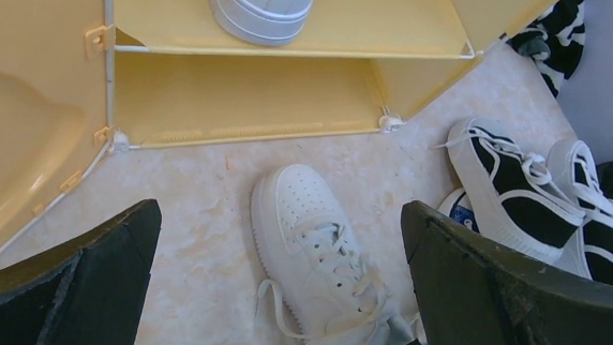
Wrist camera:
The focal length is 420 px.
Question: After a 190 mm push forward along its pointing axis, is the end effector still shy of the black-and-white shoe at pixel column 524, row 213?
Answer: No.

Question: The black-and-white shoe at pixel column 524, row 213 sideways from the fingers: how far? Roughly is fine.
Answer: 24 cm to the right.

